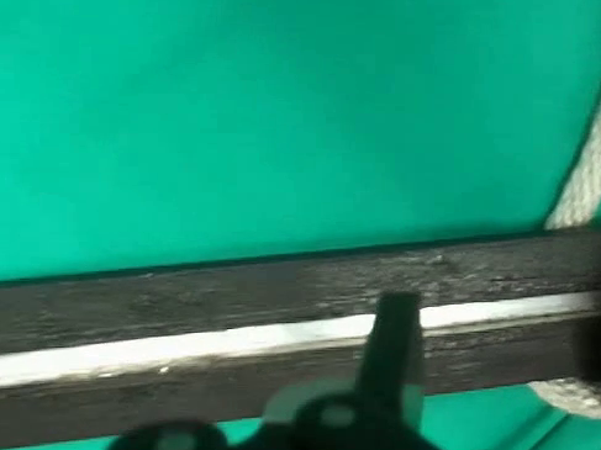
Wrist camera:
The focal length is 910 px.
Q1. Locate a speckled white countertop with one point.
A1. This image doesn't seem to have a speckled white countertop in it.

Q2. What distance separates pixel (131, 402) from the camera, in inches?
A2. About 15.8 in

Q3. Locate the bar and estimate the distance from the camera (inches).
A3. (322, 289), 15.3 in

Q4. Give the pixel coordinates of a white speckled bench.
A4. I don't see any white speckled bench in this image.

